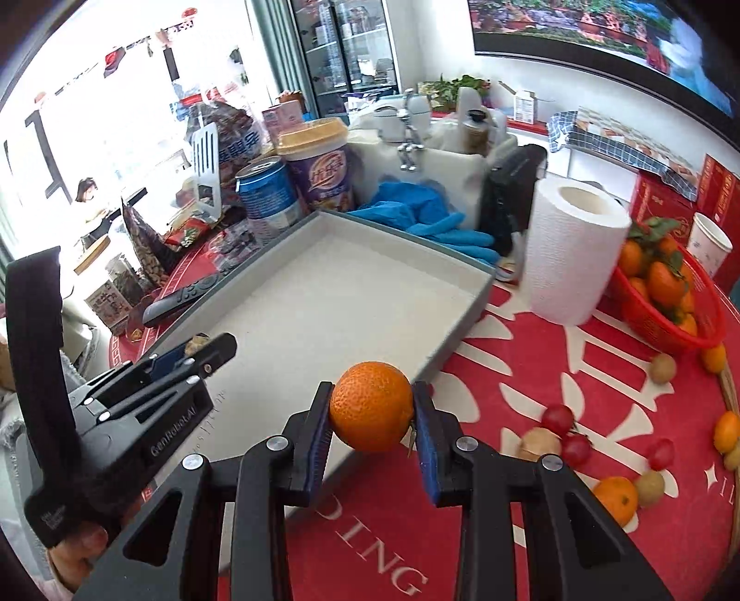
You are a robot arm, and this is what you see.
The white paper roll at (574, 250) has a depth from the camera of 6.0 in.
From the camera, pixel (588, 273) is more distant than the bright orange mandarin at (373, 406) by 2.4 in.
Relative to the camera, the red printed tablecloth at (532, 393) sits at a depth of 6.7 in.
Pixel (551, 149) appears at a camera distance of 40.4 in.
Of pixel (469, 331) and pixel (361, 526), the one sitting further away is pixel (469, 331).
